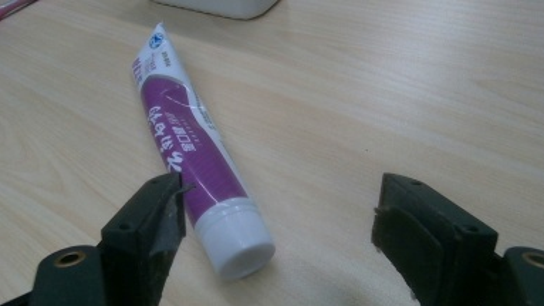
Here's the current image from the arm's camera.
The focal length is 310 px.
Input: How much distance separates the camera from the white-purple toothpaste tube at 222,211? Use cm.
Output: Roughly 12.6 centimeters from the viewpoint.
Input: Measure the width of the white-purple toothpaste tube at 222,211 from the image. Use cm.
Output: It measures about 3.0 centimeters.
